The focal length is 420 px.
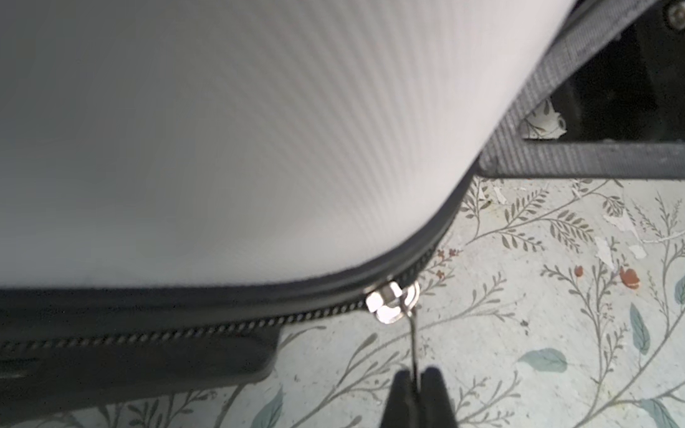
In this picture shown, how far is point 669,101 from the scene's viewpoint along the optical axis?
0.102m

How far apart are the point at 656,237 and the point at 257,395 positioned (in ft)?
0.767

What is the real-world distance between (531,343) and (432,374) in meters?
0.134

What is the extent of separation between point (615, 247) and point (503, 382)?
104 mm

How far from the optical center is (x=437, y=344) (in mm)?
199

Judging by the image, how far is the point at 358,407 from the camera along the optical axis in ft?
0.619

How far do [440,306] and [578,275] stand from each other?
0.083 metres

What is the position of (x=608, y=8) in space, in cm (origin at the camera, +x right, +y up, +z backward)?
(6.6, 4.8, -9.0)

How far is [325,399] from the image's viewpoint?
0.189 meters

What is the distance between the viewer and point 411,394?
87 mm

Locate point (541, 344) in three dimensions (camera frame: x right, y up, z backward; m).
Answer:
(0.099, -0.060, -0.204)

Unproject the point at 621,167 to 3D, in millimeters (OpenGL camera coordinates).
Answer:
(74, 11, -101)

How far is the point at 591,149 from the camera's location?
101 millimetres

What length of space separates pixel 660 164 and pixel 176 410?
186mm

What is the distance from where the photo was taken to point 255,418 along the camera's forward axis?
0.184 m

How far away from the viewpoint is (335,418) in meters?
0.187

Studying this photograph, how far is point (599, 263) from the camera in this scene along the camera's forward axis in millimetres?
222

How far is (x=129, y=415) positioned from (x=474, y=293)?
148 millimetres
